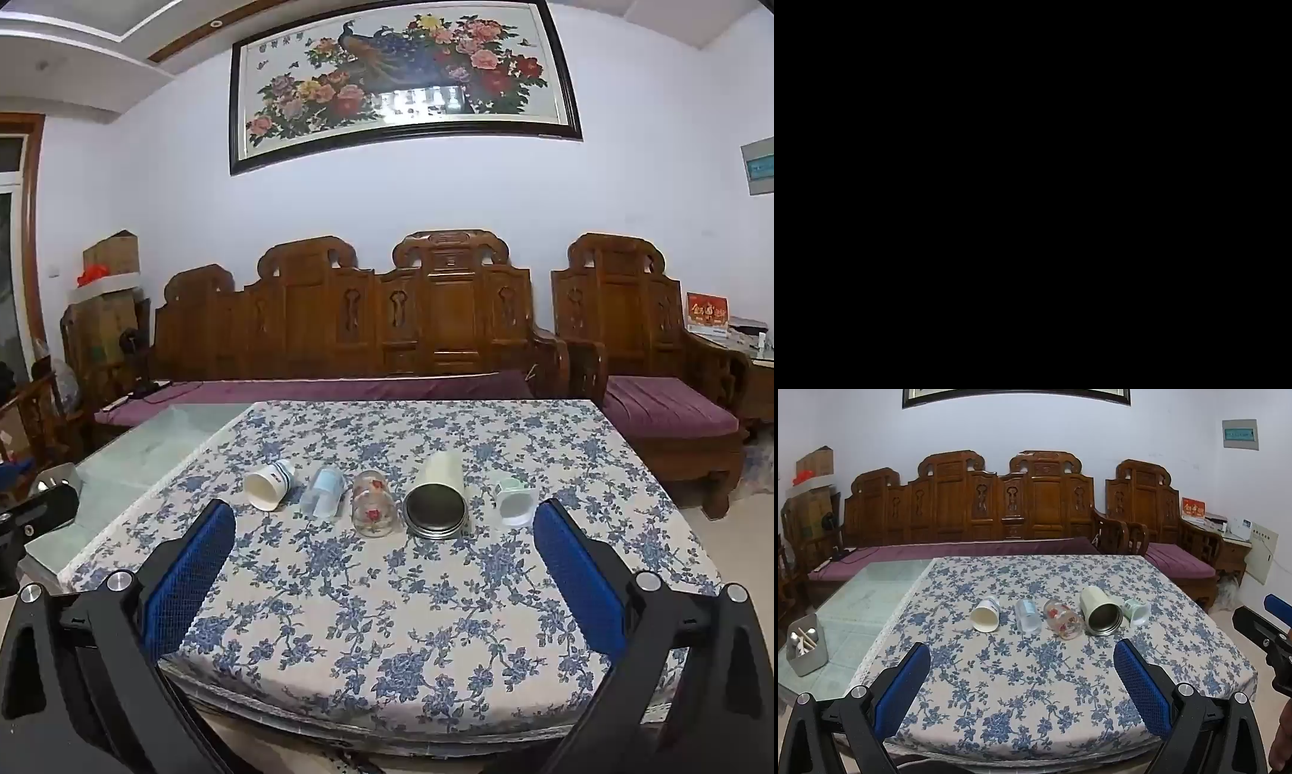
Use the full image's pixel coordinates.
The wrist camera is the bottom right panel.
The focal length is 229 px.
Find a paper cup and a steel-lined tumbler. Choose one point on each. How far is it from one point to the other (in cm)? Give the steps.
Paper cup: at (986, 617), depth ≈ 53.6 cm
Steel-lined tumbler: at (1100, 611), depth ≈ 54.0 cm
Offset across the image ≈ 28.0 cm
Depth offset = 54.0 - 53.6 = 0.4 cm
Total distance = √(offset across the image² + depth offset²) = √(28.0² + 0.4²) = 28.0 cm
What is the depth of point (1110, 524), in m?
1.251
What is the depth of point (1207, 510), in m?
1.559
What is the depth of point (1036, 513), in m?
1.592
